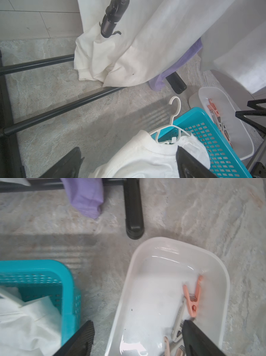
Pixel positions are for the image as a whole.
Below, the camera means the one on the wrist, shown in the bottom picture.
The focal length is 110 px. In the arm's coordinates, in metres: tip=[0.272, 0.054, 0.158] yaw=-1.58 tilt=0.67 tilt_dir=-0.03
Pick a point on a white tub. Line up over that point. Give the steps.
White tub: pixel (153, 293)
Going straight down, the gripper lands at: (137, 301)
Gap right in the picture ≈ 0.033 m
Gap up in the picture ≈ 0.015 m
Picture right, in the arm's axes = (cos(yaw), sin(yaw)) = (cos(-1.58), sin(-1.58)) = (-0.009, -1.000)
Picture up, in the arm's axes = (-sin(yaw), cos(yaw)) = (1.000, -0.009)
Move = gap right * picture right + gap up * picture up = 0.033 * (-0.009, -1.000) + 0.015 * (1.000, -0.009) = (0.015, -0.033) m
Target = tip + move = (0.272, 0.054) + (0.015, -0.033) = (0.287, 0.021) m
Distance to move = sqrt(0.015^2 + (-0.033)^2) = 0.036 m
Lined up to begin with (within 0.02 m)? 0.036 >= 0.02, so no
